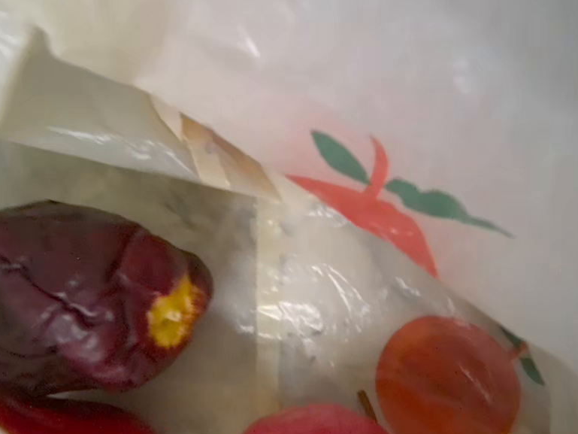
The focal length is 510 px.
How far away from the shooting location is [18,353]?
137 millimetres

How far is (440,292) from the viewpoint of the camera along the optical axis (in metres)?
0.168

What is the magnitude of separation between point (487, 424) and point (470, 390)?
0.035 ft

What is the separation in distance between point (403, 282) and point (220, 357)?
7.0cm

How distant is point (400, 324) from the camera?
0.170 meters

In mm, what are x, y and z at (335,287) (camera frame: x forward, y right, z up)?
(179, 17, -24)

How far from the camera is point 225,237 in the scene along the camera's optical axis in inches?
7.55

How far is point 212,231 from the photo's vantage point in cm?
19.3

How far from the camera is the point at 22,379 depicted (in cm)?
14.0

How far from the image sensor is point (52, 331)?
5.24 inches

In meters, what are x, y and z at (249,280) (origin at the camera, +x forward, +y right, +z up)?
(0.186, -0.014, -0.022)

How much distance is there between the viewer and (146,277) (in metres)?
0.140

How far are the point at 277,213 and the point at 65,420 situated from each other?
94 mm
